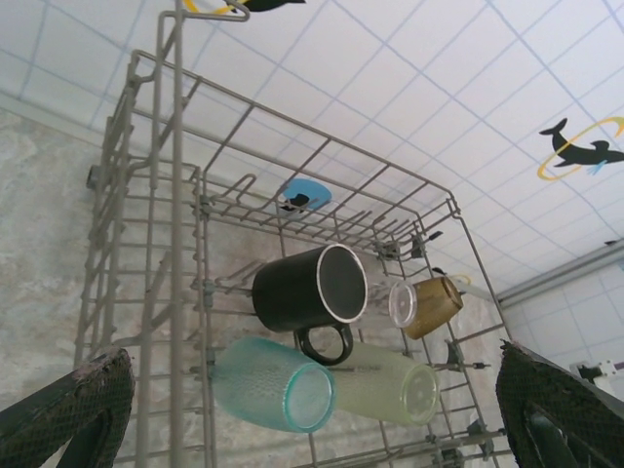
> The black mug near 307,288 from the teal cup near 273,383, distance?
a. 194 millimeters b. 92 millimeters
b.
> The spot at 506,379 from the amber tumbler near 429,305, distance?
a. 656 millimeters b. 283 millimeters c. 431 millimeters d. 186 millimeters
c.
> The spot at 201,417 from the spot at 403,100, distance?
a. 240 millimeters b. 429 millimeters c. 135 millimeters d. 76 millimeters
b.
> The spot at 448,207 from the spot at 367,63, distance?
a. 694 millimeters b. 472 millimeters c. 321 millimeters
c.
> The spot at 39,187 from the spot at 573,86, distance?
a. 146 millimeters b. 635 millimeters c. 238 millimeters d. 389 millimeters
b.
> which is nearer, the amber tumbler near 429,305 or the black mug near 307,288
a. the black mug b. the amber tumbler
a.
